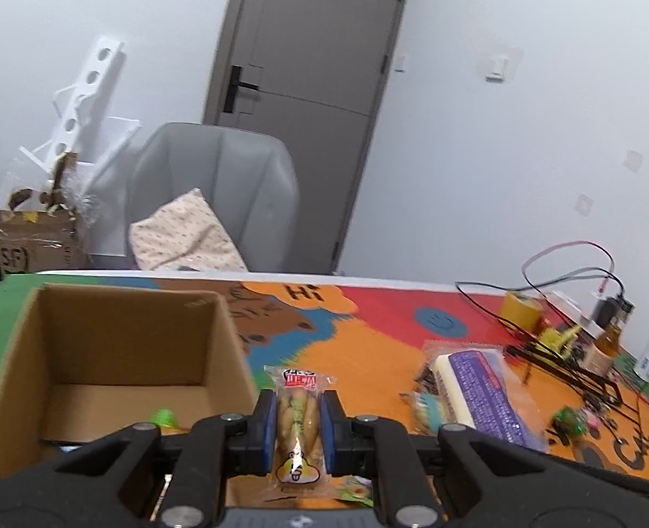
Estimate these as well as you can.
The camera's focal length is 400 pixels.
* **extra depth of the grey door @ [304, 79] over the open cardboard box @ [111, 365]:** 155.2 cm.
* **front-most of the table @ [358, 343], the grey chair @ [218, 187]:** The table.
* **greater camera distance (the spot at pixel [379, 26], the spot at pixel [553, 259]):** The spot at pixel [379, 26].
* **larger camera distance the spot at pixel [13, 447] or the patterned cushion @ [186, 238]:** The patterned cushion @ [186, 238].
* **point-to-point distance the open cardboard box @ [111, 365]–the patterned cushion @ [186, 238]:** 74.9 cm.
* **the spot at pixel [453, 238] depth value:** 144.9 cm.
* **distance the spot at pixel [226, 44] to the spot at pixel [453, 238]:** 133.4 cm.
